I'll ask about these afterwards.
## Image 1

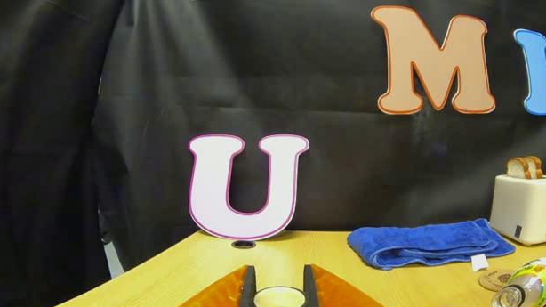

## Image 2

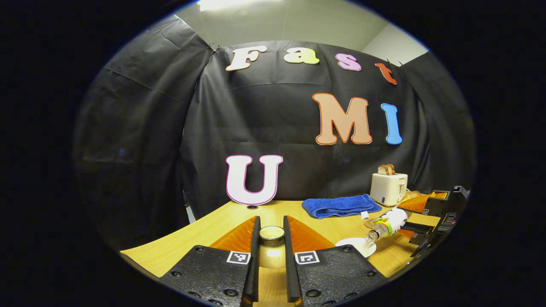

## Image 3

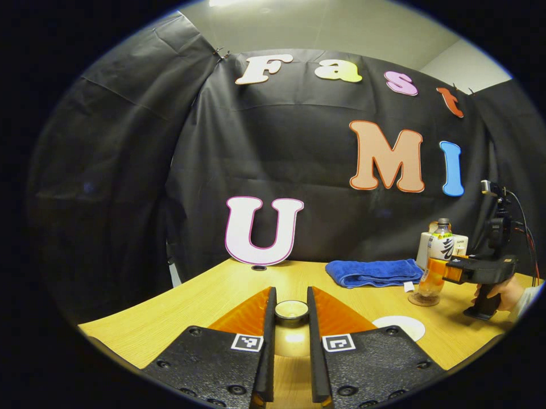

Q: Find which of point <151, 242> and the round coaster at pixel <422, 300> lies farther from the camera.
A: Point <151, 242>.
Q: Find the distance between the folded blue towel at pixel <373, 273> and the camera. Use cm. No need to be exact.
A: Approx. 45 cm.
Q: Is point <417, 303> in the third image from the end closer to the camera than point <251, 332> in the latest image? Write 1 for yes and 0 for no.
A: 0
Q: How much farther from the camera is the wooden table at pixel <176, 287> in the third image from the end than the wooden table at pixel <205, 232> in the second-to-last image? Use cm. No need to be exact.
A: 7 cm.
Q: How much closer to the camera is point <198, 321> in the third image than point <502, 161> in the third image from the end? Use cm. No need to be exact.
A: 33 cm.
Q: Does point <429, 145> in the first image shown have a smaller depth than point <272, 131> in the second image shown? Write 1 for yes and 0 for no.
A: 1
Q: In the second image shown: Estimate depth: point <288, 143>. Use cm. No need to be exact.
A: Approx. 67 cm.
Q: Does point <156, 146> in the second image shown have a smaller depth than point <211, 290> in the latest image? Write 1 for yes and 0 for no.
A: 0
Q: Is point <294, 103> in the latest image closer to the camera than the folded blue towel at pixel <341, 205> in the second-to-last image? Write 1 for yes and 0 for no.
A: 0
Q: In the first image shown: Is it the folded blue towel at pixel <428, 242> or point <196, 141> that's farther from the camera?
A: Point <196, 141>.
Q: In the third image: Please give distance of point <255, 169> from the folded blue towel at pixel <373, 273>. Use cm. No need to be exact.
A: Approx. 59 cm.
